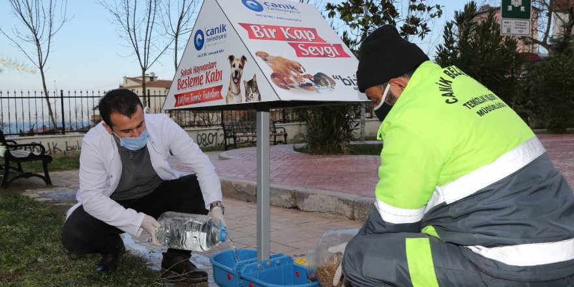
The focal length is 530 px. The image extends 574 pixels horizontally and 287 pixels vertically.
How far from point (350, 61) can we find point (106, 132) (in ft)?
5.52

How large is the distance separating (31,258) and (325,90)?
9.18ft

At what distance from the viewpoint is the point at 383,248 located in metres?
2.20

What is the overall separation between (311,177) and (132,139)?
499cm

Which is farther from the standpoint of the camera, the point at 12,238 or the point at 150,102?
the point at 150,102

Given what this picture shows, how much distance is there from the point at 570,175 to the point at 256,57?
22.0ft

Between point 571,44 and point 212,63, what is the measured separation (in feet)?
88.0

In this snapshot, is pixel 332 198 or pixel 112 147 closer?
pixel 112 147

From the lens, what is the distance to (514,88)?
48.5 feet

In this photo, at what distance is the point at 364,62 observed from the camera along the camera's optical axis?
2.28 meters

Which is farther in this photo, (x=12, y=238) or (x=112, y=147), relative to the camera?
(x=12, y=238)

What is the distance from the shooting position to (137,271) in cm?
381

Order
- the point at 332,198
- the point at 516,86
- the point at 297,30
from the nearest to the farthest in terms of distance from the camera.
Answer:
the point at 297,30 → the point at 332,198 → the point at 516,86

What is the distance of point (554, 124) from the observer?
17.5m

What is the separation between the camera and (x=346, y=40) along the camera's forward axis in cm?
1221

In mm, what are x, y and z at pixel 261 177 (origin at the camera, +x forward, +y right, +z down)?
(3318, -159, 216)

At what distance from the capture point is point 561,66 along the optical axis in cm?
1705

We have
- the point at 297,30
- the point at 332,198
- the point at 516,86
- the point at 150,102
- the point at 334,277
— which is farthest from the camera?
the point at 150,102

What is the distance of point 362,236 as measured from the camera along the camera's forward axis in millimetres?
2328

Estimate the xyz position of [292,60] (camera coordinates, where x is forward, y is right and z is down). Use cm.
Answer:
(300, 3, -48)

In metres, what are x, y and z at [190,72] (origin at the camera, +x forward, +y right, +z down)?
(3.36, -0.62, -0.45)

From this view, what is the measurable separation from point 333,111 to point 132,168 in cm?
877

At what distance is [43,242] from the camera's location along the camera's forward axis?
4594 millimetres
